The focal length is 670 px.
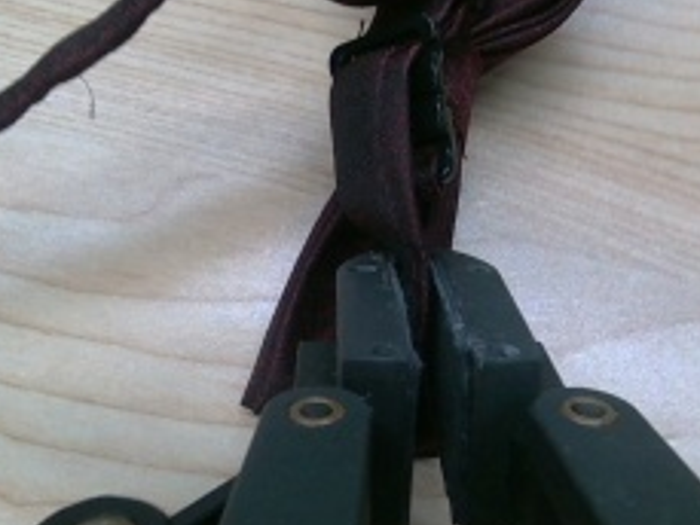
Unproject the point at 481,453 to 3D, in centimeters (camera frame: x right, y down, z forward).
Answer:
(1.5, 2.2, 7.7)

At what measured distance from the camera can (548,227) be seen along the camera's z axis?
123 mm

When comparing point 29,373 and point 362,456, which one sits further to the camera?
point 29,373

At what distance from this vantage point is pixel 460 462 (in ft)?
0.26

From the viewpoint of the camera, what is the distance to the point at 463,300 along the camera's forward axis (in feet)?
0.28

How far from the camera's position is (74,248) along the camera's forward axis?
12.9cm

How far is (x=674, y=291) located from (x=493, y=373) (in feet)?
0.20

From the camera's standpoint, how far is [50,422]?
119 mm

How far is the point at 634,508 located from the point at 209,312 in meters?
0.09

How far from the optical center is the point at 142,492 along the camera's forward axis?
0.376 ft

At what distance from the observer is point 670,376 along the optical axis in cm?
11.4

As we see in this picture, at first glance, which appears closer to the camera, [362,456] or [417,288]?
[362,456]

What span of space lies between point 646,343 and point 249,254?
7.4 centimetres

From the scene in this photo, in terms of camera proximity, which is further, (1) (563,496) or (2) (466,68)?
(2) (466,68)

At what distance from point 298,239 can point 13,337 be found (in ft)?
0.18

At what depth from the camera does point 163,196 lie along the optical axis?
0.428ft

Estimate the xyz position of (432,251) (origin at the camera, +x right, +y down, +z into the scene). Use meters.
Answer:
(0.012, -0.002, 0.100)

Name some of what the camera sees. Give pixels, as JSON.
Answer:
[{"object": "bow tie", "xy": [401, 138]}]
